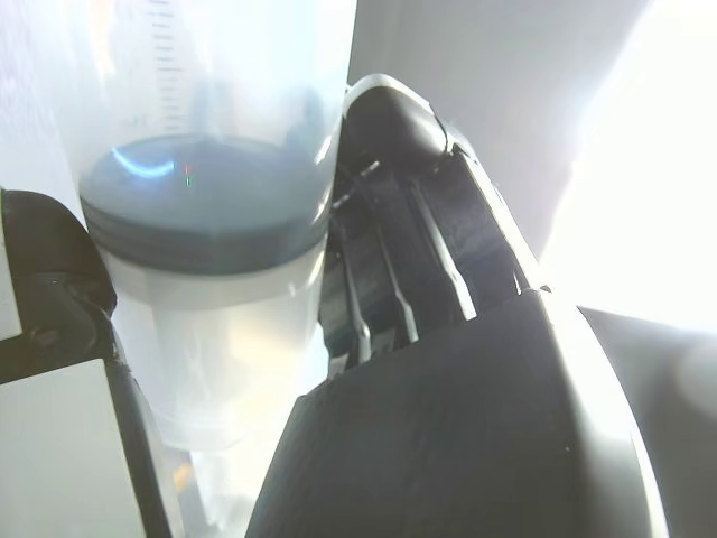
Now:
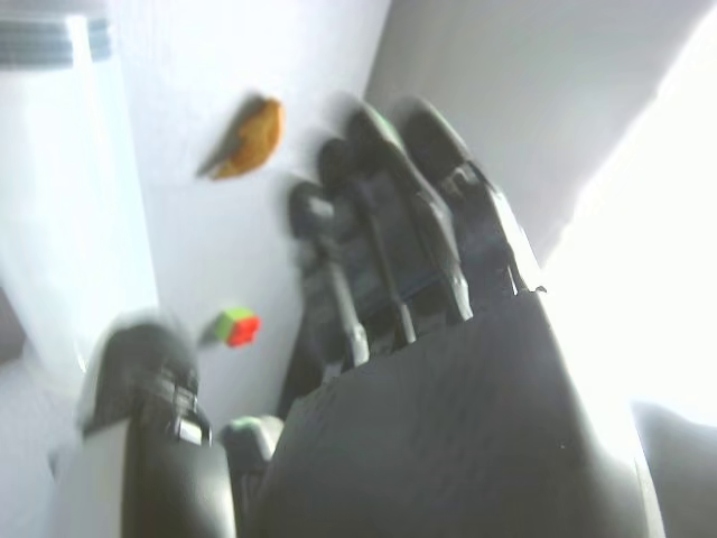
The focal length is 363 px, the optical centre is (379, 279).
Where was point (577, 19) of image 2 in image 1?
out of view
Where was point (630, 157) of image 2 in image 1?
[642, 58]
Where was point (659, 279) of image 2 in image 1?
[689, 190]
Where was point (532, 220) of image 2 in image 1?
[541, 149]
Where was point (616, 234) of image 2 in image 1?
[636, 149]
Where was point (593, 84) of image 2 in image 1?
out of view
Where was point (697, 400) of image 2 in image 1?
out of view
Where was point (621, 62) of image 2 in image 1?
out of view
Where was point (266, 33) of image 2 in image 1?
out of view
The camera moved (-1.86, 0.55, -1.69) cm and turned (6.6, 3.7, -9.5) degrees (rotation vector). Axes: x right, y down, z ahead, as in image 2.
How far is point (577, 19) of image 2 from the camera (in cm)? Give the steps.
Same point in image 1: out of view, so can't triangulate
Estimated depth ≈ 40.4 cm
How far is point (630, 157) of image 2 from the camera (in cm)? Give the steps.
Same point in image 1: (642, 58)
Lens distortion: small
Corrected for the turn = (642, 58) rotated by (-6.6, -3.7, 9.5) degrees = (622, 159)
Shift in x = 622 - 630 = -8 px, too small to triangulate
Estimated depth ≈ 46.3 cm
